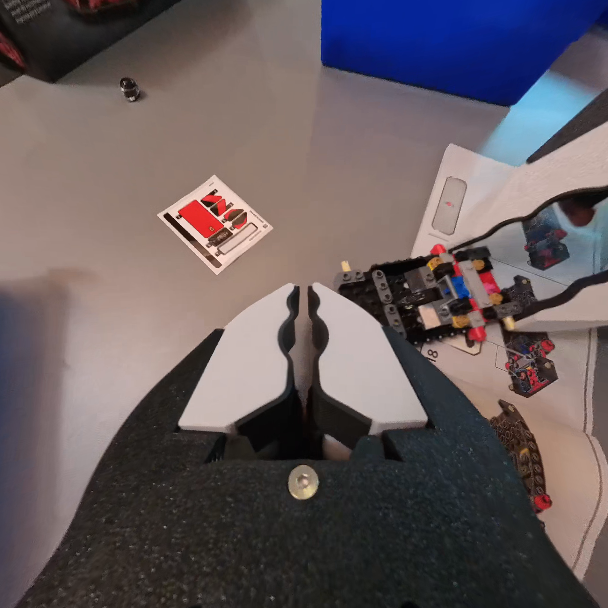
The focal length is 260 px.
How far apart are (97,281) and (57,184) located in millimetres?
90

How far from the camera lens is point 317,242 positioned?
185 mm

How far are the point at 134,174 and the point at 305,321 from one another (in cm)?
17.4

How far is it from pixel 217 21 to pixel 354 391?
1.246 feet

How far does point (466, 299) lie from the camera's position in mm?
157

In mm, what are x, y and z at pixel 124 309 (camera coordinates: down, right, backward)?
(4, -114, -162)

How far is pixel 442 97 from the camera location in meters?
0.241

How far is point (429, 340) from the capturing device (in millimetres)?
160

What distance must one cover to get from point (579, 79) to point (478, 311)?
1.002 feet

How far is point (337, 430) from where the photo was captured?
72 mm

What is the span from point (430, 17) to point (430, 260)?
0.632 feet

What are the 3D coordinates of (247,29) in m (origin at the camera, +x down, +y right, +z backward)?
(-0.279, -0.058, -0.261)

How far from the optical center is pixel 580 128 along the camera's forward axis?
0.116 m

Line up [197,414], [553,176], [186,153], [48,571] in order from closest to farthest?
[48,571], [197,414], [553,176], [186,153]

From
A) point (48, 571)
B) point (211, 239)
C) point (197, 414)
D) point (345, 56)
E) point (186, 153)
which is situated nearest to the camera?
point (48, 571)

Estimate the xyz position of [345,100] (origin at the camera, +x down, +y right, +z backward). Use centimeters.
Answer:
(-18.5, 3.8, -23.4)

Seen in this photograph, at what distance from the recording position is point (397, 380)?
7.4 cm

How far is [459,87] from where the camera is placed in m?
0.236

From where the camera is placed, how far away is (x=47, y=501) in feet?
0.422

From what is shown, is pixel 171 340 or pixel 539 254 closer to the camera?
pixel 171 340

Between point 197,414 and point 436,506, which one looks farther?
point 197,414

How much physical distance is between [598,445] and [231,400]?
199 mm
